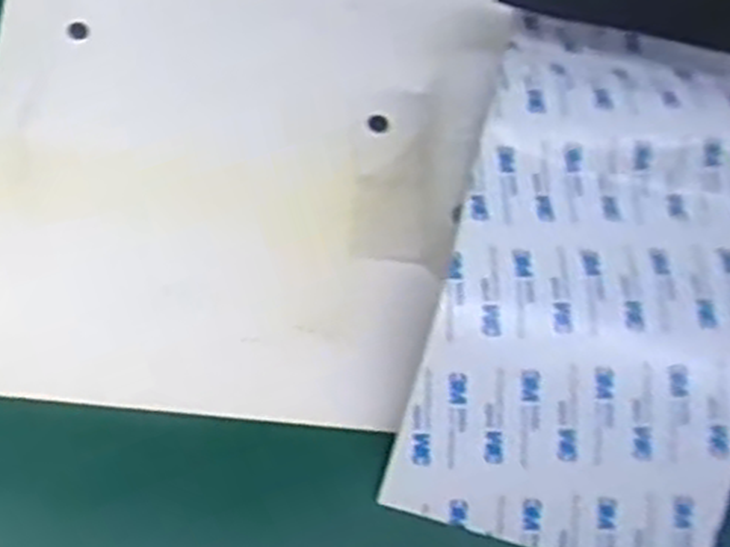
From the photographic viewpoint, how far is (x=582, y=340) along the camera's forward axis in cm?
41.2

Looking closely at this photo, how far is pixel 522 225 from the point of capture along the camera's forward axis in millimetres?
431

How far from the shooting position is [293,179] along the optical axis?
0.47m

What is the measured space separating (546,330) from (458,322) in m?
0.03

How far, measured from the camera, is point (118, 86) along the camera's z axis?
18.59 inches

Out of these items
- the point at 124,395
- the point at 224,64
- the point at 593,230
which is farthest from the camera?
the point at 224,64

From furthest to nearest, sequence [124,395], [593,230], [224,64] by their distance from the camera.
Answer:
1. [224,64]
2. [593,230]
3. [124,395]

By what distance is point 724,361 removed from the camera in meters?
0.42

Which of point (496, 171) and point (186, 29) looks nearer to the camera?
point (496, 171)

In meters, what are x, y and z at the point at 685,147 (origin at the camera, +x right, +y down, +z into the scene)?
(0.129, -0.051, 0.461)

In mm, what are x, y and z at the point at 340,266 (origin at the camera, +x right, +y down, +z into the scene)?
(-13, -3, 444)

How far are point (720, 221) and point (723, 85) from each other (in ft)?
0.23

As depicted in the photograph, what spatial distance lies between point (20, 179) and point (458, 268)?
0.20 m

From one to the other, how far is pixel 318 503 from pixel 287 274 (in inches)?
4.18

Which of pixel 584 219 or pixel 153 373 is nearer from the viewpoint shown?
pixel 153 373

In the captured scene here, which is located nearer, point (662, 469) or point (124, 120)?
point (662, 469)

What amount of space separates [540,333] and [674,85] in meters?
0.14

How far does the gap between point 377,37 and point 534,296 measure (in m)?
0.18

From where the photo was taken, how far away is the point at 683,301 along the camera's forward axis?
1.391ft

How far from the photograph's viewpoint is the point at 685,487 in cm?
40.7

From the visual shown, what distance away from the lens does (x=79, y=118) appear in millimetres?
456

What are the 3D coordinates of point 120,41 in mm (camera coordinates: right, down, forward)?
(-126, -120, 485)

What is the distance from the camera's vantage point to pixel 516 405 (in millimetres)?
403
